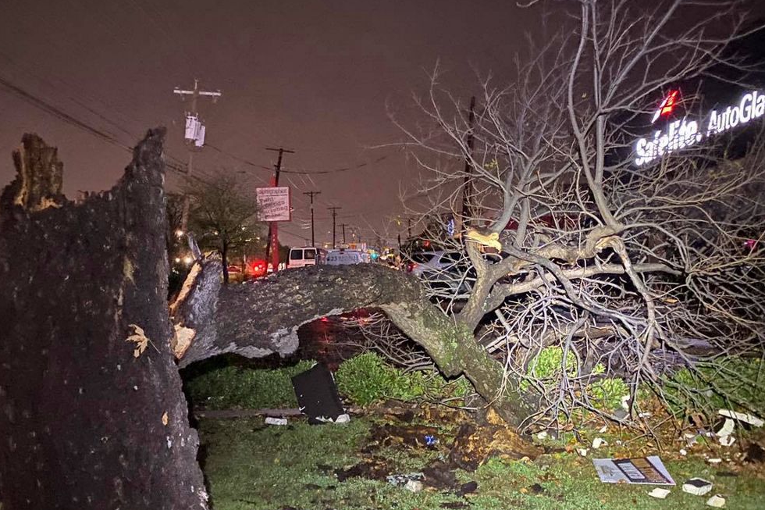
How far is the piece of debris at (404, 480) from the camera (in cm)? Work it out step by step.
Endpoints: (385, 480), (423, 479)
Real span ≈ 35.9 cm
Span in the image = √((423 - 385)² + (480 - 479)²) = 38 px
Focal length ≈ 570 px
Distance from the camera = focal length · real span / span in the image = 570 · 35.9 / 38 = 538.5 cm
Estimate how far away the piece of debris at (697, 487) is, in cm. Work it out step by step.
Endpoints: (683, 483), (711, 490)
Real span ≈ 25.4 cm
Span in the image = √((711 - 683)² + (490 - 483)²) = 29 px
Distance from the camera = focal length · real span / span in the image = 570 · 25.4 / 29 = 499.2 cm
